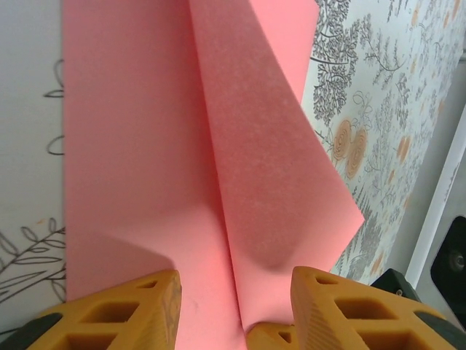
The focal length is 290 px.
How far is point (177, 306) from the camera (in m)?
0.09
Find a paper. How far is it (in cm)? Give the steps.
Pixel: (146, 180)
Edge pixels: (65, 176), (335, 172)
Apparent span = sqrt((335 - 65)^2 + (176 - 172)^2) = 270 px
Physical span: about 7.1 cm
Depth = focal length * physical span / apparent span = 290 * 7.1 / 270 = 7.6 cm
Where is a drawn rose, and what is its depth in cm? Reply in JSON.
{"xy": [342, 140], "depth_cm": 18.7}
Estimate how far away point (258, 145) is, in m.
0.08
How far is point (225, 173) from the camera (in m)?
0.09
